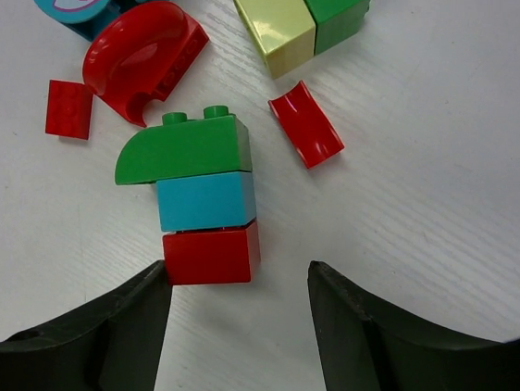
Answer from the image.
Q1. If the green lego near (182, 147) were moved slightly leftward in the frame, would it get farther from the red lego near (69, 98) in the image?
A1. No.

Q2. If a caption for this image read 'the red lego near (69, 98) is on the left, the green lego near (182, 147) is on the right', would the caption contain an error?
A2. No.

